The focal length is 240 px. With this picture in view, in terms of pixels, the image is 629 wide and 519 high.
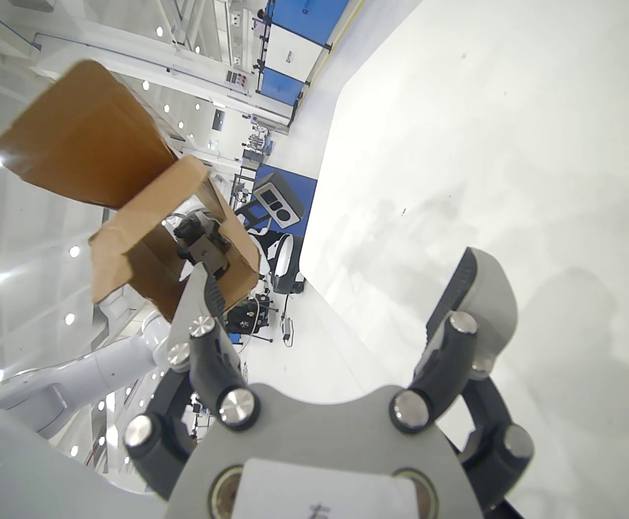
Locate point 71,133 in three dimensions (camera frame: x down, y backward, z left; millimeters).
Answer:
(-65, -118, 140)

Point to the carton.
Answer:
[148, 231]

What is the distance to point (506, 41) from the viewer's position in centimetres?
24.2

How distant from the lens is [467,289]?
0.081m

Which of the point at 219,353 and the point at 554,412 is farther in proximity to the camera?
the point at 554,412

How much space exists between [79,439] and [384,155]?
694.8 centimetres

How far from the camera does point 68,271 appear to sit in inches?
162.06

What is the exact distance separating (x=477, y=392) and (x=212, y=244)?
204mm

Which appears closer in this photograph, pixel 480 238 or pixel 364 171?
pixel 480 238

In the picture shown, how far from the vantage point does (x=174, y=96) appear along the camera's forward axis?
557.3 centimetres

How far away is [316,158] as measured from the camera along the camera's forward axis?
3.307 metres

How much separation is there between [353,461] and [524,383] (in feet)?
0.641

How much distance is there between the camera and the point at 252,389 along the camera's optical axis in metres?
0.062

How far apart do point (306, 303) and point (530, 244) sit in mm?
2695

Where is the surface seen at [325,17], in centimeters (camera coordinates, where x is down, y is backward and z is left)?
(-366.6, -353.6, -2.8)

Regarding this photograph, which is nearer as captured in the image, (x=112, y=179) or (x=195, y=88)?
(x=112, y=179)

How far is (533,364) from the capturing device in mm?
169

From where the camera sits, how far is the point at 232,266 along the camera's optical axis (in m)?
0.195
